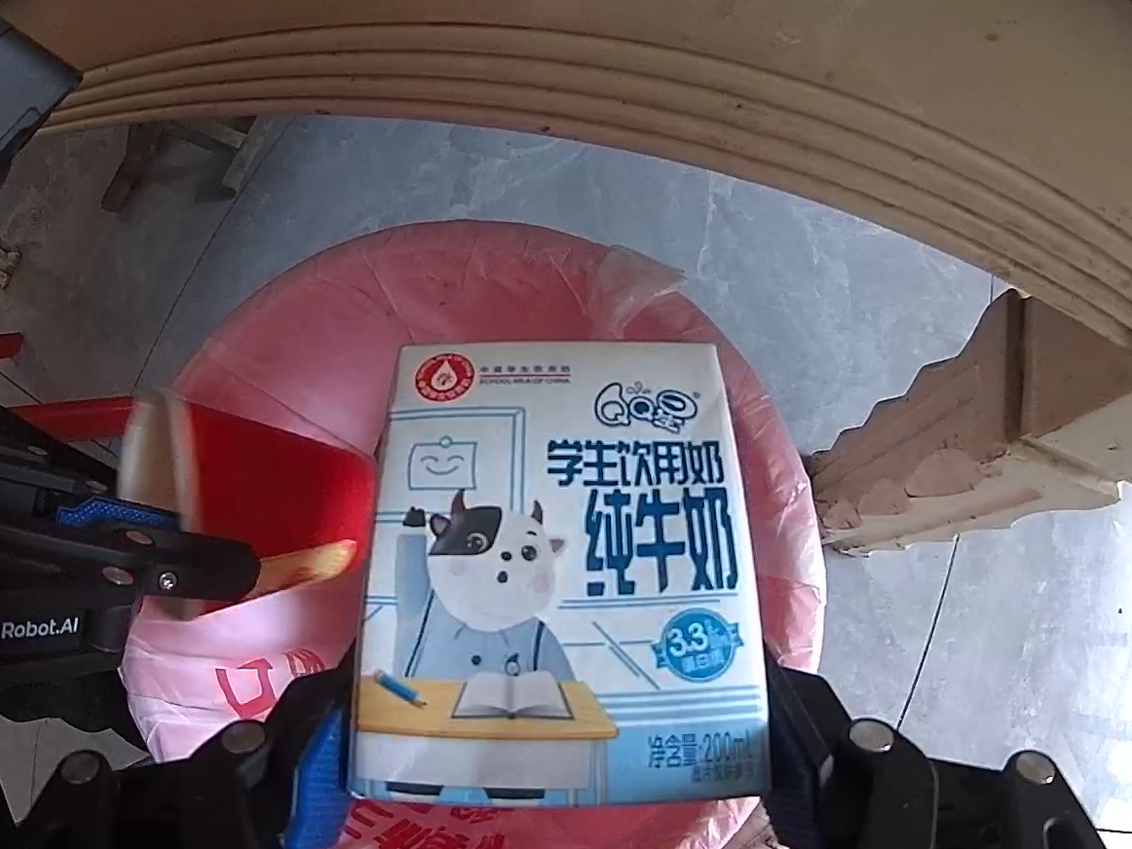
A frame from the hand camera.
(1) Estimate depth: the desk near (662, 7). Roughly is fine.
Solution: Somewhere near 7 centimeters.
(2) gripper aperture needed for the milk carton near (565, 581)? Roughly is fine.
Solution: Looks like 6 centimeters.
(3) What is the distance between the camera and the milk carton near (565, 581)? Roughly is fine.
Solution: I'd say 9 centimeters.
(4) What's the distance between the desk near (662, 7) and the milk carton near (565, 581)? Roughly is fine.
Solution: Estimated: 9 centimeters.
